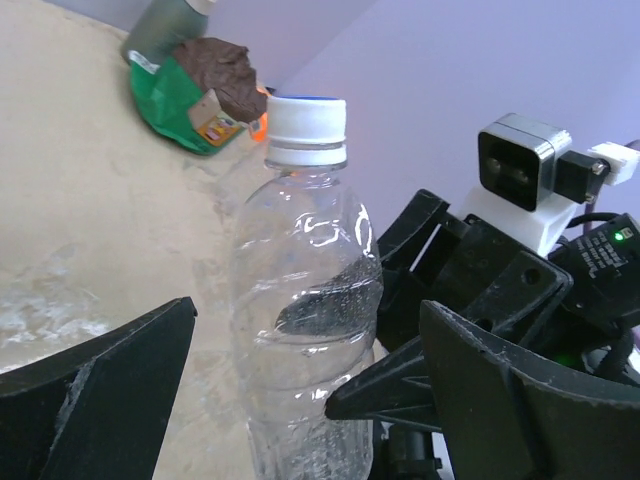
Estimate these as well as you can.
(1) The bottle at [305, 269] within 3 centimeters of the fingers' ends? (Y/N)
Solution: Y.
